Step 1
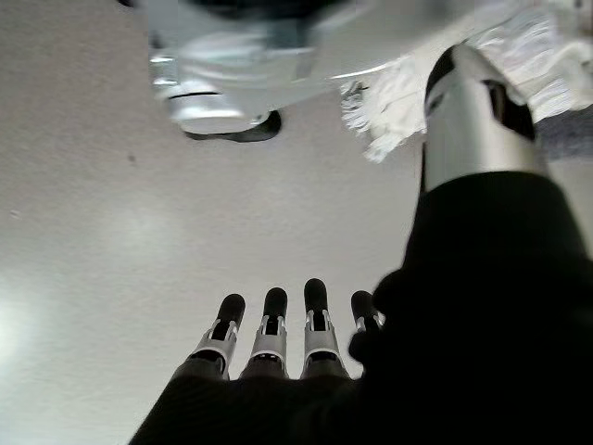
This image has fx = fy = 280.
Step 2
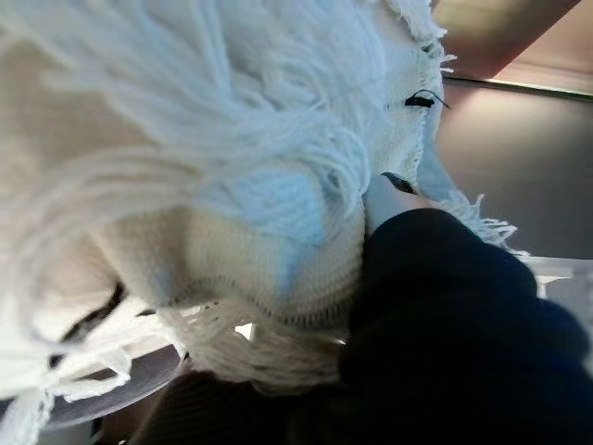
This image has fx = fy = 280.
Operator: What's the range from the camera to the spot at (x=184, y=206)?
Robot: It's roughly 66 mm from the lens.
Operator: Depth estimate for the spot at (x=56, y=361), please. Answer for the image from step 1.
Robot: Maybe 565 mm.
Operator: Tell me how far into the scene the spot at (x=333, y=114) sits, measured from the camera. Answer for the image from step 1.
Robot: Roughly 626 mm from the viewpoint.
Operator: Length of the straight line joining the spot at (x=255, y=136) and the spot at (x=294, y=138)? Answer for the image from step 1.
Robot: Around 85 mm.
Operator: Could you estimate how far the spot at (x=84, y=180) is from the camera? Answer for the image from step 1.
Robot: 529 mm.
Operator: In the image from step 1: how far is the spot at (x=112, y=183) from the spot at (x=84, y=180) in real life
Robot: My estimate is 45 mm.
